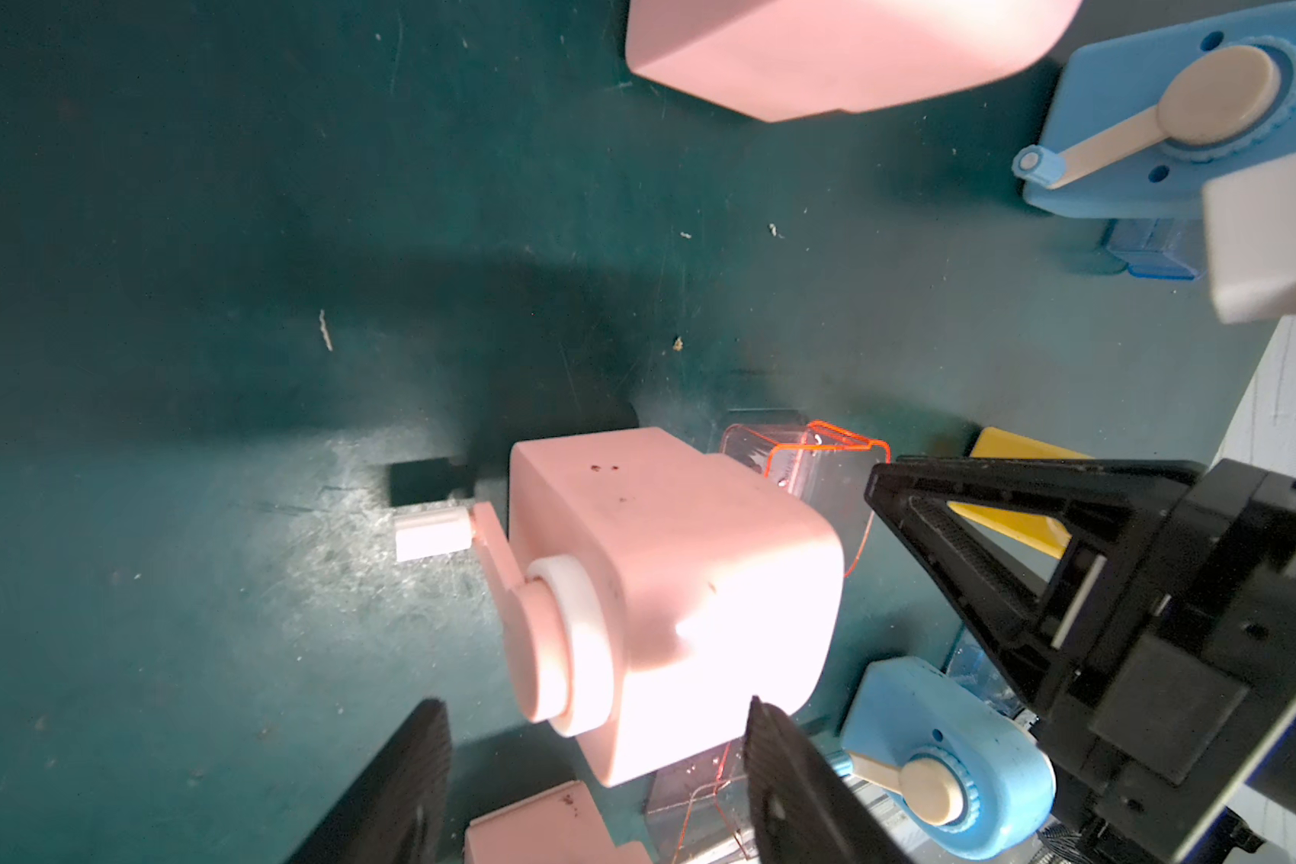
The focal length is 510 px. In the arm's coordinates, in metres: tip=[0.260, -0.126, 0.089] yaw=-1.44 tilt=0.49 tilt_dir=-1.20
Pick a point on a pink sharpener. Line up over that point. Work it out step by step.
Pink sharpener: pixel (666, 601)
Spot straight below the gripper: (584, 710)
Error right in the image ~ 0.017 m
Error up in the image ~ 0.021 m
Image right, in the arm's axes = (cos(yaw), sin(yaw)) = (cos(-1.44), sin(-1.44)) = (0.130, -0.991)
Image up, in the arm's axes = (-sin(yaw), cos(yaw)) = (0.991, 0.130)
Move = error right * image right + error up * image up = 0.017 * (0.130, -0.991) + 0.021 * (0.991, 0.130) = (0.023, -0.014) m
Goal = tip + move = (0.260, -0.126) + (0.023, -0.014) = (0.283, -0.140) m
Distance to move = sqrt(0.023**2 + (-0.014)**2) = 0.027 m
Lined up to begin with (within 0.02 m)? 0.027 >= 0.02, so no
